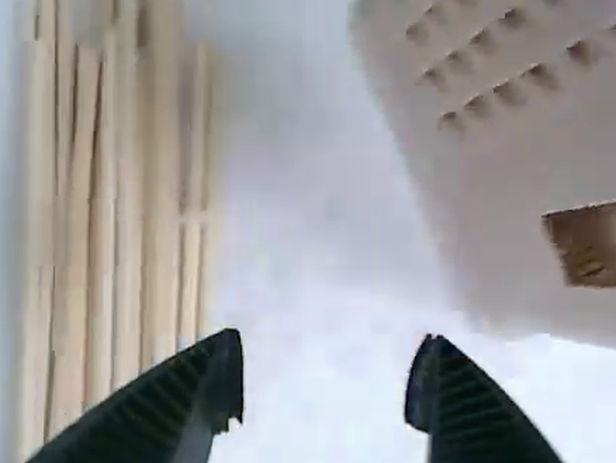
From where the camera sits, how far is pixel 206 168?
0.216 meters

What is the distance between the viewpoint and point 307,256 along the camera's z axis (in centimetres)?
22.4

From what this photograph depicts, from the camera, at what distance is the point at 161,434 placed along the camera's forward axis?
97 millimetres

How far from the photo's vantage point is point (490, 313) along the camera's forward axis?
9.16 inches

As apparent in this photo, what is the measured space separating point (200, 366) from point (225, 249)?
10.1cm

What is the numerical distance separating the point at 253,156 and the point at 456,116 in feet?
0.227

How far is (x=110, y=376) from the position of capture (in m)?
0.201

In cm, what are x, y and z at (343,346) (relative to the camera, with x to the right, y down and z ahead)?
(1.3, 4.1, 22.5)

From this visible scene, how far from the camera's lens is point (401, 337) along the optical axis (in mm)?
232

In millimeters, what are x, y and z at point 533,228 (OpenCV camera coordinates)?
(65, -1, 188)

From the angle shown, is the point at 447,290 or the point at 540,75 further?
the point at 447,290

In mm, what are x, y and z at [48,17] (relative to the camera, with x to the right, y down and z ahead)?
(-85, -70, 205)

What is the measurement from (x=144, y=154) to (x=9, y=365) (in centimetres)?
8.0

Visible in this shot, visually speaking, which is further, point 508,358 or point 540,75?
point 508,358

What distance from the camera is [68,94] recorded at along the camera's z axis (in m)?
0.205

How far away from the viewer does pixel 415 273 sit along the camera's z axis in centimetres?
23.5

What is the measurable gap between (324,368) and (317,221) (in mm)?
52

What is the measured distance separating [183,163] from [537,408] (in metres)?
0.161

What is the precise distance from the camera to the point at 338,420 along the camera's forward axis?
0.733 ft

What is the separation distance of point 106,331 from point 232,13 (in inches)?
4.63
